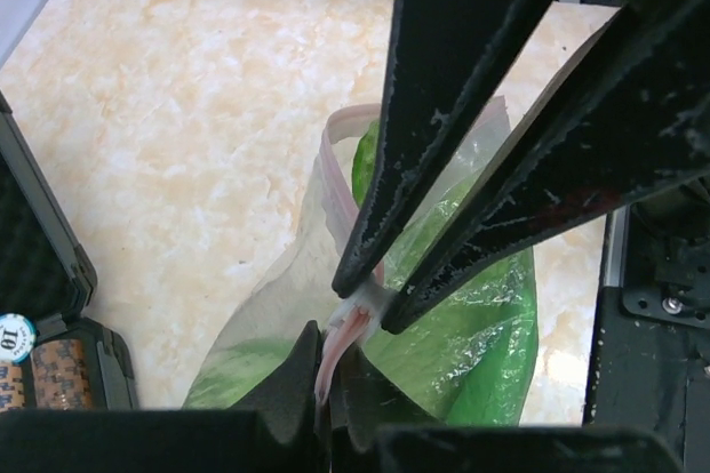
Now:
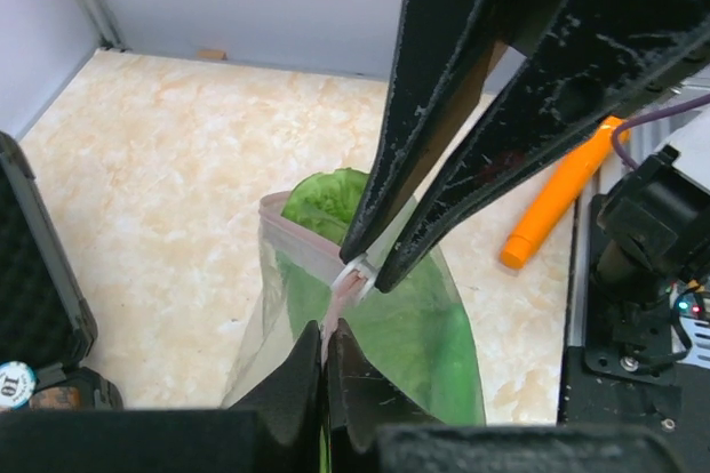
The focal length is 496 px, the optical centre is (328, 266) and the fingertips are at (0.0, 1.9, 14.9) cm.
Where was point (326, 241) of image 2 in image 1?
[351, 200]
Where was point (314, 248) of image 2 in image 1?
[341, 204]
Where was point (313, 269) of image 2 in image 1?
[335, 224]
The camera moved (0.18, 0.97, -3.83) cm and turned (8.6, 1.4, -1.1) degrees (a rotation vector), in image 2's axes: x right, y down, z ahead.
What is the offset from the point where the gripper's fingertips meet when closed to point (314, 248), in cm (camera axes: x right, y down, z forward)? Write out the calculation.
Match in image 1: (341, 204)
Lens distortion: small
Without the rotation = (341, 204) rotated by (-8.6, -1.4, 1.1) degrees = (329, 279)
Shift in y = 279 - 248 = 31 px
Pixels from centre = 279 - 266 = 13 px
Depth = (focal length * move down - pixels from centre * move ahead) / shift = (496 * 0.97 - 13 * (-3.83)) / 31 = (481.12 - (-49.79)) / 31 = 530.91 / 31 = 17.1 cm
Right of the camera = (x - centre x) * depth / focal length = (314 - 328) * 17.1 / 496 = -0.5 cm
Down from the camera = (y - centre y) * depth / focal length = (248 - 266) * 17.1 / 496 = -0.6 cm
Offset = (right, down, depth) - fingertips = (-0.5, -0.6, 17.1) - (0.0, 1.9, 14.9) = (-0.5, -2.5, 2.2) cm
If I closed now, would that point be between the fingertips? no
